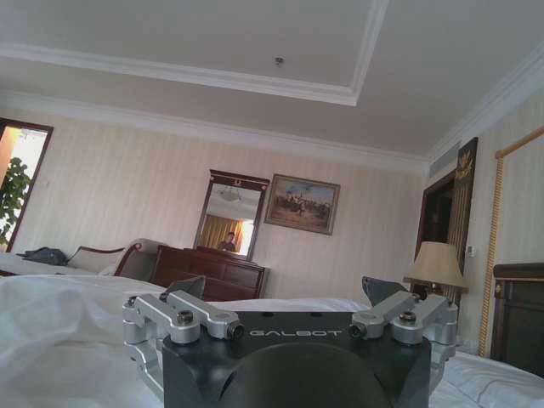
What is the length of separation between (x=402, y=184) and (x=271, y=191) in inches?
59.88

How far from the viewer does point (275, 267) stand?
3.81 m

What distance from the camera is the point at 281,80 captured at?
10.201ft

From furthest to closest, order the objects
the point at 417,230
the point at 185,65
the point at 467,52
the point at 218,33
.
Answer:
the point at 417,230, the point at 185,65, the point at 218,33, the point at 467,52

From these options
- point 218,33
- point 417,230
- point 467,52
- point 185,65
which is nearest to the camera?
point 467,52

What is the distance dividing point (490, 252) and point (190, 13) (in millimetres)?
2696

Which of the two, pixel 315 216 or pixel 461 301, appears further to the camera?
pixel 315 216

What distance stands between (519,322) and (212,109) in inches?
130.07

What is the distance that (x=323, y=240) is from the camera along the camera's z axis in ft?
12.51

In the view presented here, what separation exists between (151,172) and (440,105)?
326.8 centimetres

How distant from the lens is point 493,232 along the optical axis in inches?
85.32

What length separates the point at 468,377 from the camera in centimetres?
132.2

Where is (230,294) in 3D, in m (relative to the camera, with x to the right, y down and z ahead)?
(-0.377, 0.886, 3.333)

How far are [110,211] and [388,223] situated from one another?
3367 mm

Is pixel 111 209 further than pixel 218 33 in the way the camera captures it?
Yes

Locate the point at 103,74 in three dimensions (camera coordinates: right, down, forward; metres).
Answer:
(-1.740, -1.391, 3.481)

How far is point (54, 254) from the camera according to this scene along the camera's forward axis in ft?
12.46

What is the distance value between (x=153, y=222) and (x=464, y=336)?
3.36 meters

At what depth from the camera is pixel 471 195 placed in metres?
2.59

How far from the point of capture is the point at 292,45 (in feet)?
8.53

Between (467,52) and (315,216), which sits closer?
(467,52)

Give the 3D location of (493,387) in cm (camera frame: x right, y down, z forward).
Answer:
(81.4, 65.6, 119.6)

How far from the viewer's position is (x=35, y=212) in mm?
4226
